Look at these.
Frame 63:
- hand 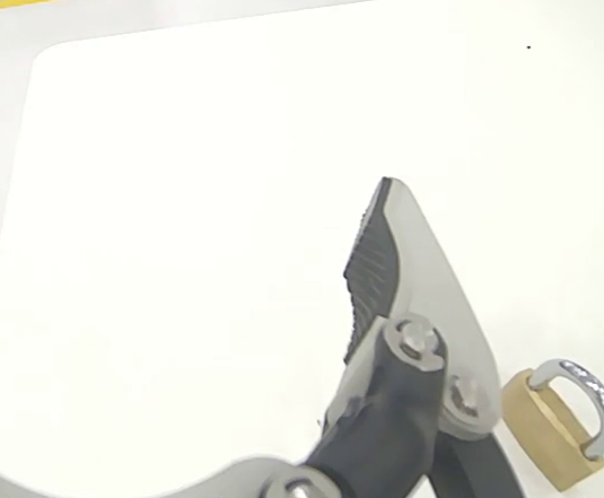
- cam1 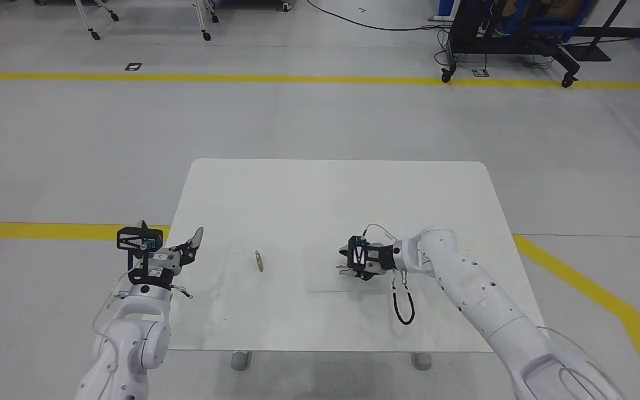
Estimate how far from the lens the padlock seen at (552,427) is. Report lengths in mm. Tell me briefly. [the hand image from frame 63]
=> Roughly 277 mm from the viewpoint.
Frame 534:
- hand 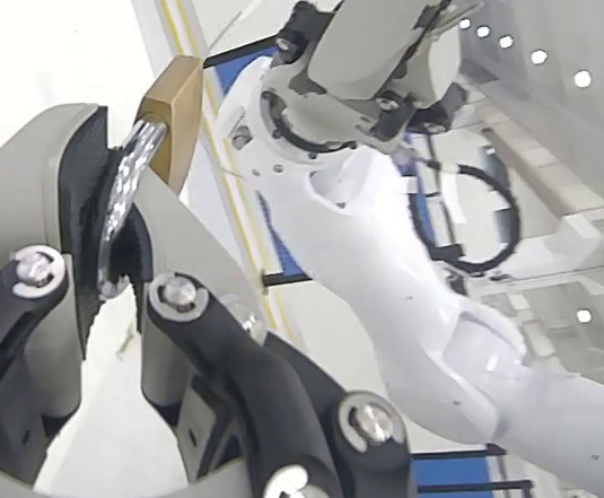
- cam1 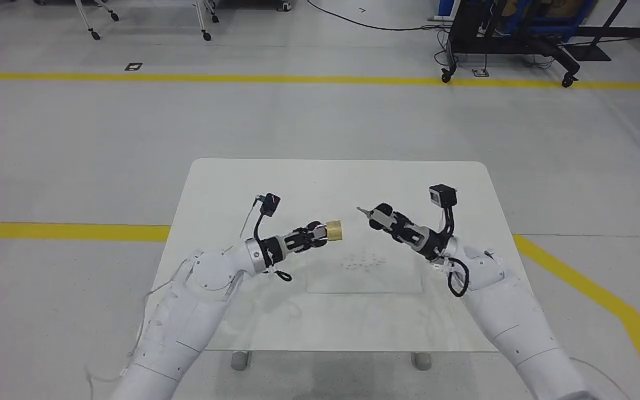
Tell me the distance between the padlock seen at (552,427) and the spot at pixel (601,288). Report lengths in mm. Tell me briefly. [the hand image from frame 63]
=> Just about 106 mm.
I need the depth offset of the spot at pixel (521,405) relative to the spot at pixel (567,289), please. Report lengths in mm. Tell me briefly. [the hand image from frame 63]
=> Looks like -59 mm.
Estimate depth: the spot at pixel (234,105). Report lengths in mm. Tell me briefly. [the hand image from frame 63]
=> Approximately 415 mm.
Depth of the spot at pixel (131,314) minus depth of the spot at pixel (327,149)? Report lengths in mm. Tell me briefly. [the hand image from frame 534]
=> Roughly 137 mm farther from the camera.
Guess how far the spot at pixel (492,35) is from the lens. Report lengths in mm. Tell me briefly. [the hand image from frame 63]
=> Close to 479 mm.
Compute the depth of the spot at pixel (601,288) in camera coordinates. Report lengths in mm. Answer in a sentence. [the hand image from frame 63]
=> It's about 350 mm away.
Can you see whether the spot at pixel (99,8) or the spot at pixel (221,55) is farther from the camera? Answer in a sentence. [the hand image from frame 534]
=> The spot at pixel (221,55) is the more distant one.
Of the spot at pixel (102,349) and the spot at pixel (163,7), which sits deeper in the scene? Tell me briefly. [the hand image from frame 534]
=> Farther: the spot at pixel (163,7)
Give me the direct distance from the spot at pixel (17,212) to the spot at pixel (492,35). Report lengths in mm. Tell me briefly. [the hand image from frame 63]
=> roughly 401 mm
